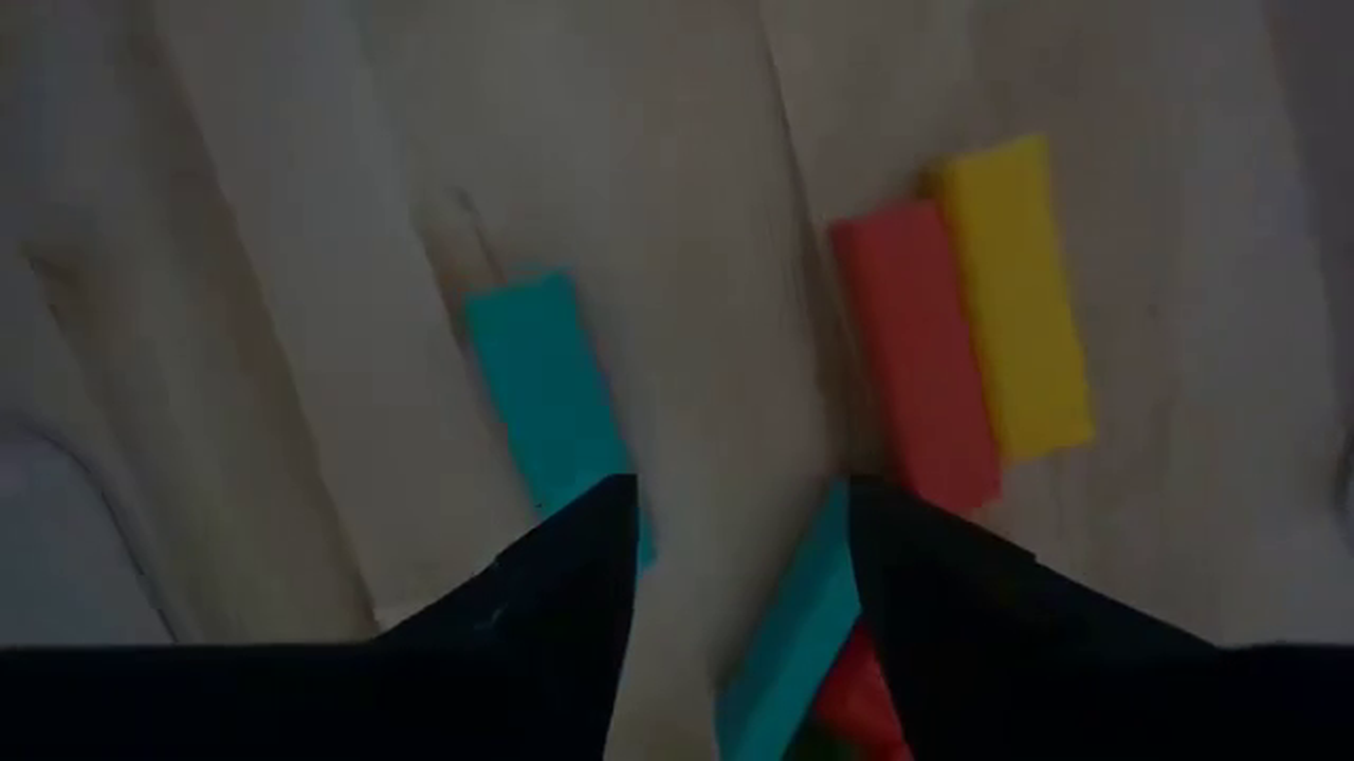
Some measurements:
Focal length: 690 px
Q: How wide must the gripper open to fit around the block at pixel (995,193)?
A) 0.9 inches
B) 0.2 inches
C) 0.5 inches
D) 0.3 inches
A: A
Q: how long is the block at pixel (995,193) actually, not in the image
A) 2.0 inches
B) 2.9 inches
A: B
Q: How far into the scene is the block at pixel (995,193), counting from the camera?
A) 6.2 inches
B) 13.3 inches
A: A
